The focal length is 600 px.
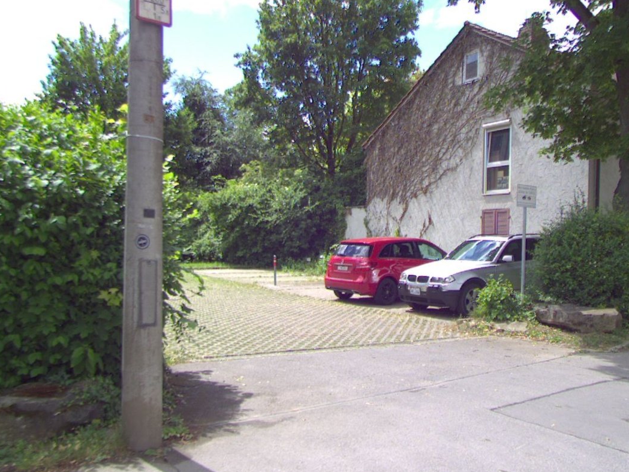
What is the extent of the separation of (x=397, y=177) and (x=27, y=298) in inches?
784

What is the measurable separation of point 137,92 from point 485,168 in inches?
679

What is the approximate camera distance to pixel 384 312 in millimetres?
11849

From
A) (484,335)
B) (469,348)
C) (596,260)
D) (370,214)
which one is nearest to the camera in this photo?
(469,348)

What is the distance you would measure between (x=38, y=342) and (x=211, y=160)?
33.4m

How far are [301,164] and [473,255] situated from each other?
20142 millimetres

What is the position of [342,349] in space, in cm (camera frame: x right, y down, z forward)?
(39, 148, 800)

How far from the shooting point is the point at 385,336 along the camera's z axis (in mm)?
9169

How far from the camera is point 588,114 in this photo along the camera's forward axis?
14.1 metres

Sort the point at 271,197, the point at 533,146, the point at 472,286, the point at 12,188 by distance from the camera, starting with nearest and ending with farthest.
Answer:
the point at 12,188 → the point at 472,286 → the point at 533,146 → the point at 271,197

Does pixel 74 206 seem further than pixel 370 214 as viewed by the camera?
No

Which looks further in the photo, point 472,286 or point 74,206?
point 472,286

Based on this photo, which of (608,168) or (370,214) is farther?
(370,214)

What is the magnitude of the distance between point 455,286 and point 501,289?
104cm

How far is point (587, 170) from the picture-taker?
16.6 meters

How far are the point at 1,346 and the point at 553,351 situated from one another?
6950 mm

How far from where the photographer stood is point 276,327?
31.3 feet

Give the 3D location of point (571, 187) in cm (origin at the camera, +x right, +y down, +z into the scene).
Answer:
(775, -140, 1794)

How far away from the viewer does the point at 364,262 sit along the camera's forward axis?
13.7m

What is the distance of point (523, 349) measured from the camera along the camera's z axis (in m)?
8.38

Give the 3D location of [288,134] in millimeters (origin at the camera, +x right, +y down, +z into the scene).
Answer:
(-1352, -5101, 31361)

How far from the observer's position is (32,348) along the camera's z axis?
15.1 ft

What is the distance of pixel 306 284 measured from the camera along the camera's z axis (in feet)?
59.5
